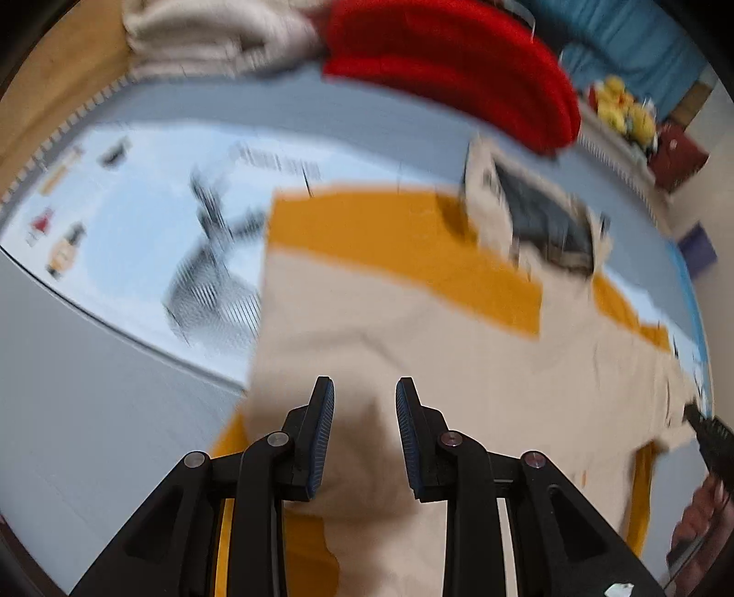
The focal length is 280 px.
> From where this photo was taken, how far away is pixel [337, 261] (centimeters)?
21.1 centimeters
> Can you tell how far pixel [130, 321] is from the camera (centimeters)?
18.0 centimeters
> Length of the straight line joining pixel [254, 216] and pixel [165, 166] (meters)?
0.168 meters
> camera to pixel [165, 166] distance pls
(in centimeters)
25.2 centimeters
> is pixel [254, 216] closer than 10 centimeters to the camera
nope
